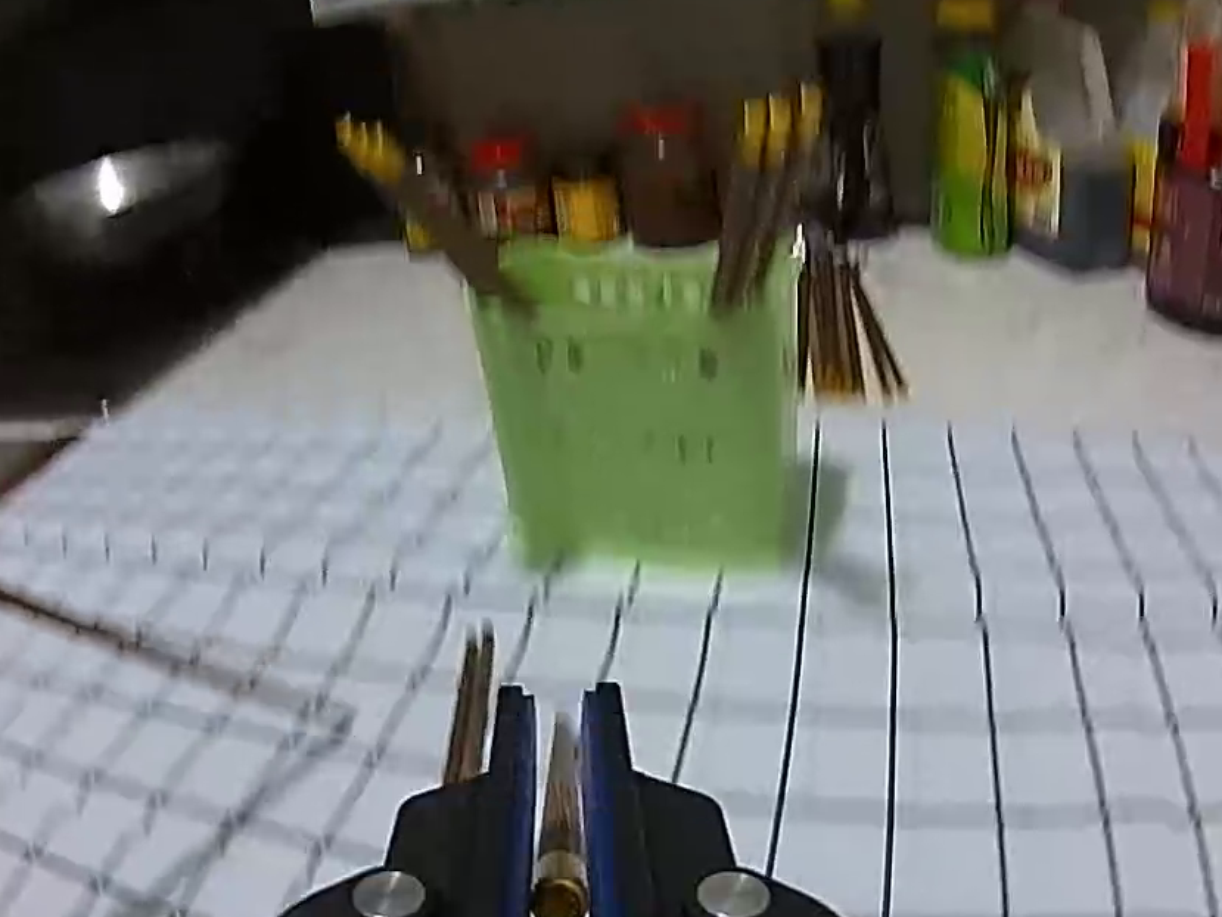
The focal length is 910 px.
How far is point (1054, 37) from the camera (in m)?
0.634
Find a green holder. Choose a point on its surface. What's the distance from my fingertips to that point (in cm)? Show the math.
Where the fingertips would meet: at (562, 743), depth: about 12.9 cm
Green holder: at (640, 409), depth: about 38.7 cm
Ahead = object depth - fingertip depth = 38.7 - 12.9 = 25.8 cm
Right of the fingertips: about 3.6 cm
Down from the fingertips: about -7.2 cm
Total distance = sqrt(ahead^2 + right^2 + down^2) = sqrt(25.8^2 + 3.6^2 + (-7.2)^2) = 27.0 cm
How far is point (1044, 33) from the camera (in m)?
0.639
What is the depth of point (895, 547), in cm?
41.7
